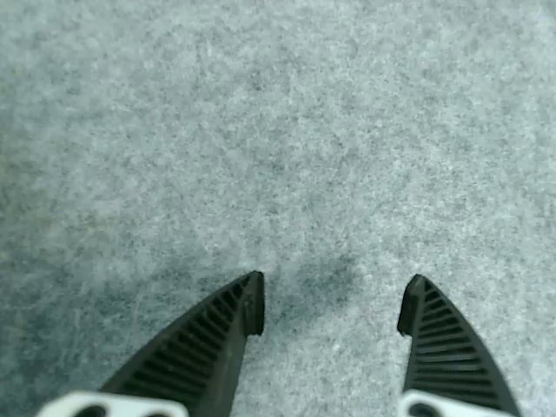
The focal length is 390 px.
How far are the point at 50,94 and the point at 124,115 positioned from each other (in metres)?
0.03

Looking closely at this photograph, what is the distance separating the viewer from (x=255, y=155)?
0.15 m

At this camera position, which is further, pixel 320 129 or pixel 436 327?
pixel 320 129

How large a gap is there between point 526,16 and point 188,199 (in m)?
0.19

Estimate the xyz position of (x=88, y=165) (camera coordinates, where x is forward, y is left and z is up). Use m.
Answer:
(0.139, 0.071, 0.015)

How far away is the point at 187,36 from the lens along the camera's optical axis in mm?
158

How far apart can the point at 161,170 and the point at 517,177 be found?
0.15 metres

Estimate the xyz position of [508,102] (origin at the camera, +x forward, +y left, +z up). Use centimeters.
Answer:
(17.9, -10.0, 4.9)

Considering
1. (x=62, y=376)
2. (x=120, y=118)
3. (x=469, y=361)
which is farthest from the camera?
(x=120, y=118)

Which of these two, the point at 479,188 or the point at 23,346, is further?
the point at 479,188

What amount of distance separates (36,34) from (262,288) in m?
0.13

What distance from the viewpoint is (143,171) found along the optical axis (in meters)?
0.14

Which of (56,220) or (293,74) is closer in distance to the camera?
(56,220)

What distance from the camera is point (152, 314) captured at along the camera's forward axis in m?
0.13

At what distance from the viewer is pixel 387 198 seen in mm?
155

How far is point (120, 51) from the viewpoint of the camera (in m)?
0.15

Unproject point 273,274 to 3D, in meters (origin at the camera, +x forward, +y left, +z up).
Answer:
(0.140, 0.006, -0.024)

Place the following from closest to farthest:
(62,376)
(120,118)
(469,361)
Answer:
(469,361) < (62,376) < (120,118)

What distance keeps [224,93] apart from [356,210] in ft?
0.23

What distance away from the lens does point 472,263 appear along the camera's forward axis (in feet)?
0.51

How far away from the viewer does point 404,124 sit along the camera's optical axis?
0.17m

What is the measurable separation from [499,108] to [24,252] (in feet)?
0.65

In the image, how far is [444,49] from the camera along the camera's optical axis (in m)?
0.18
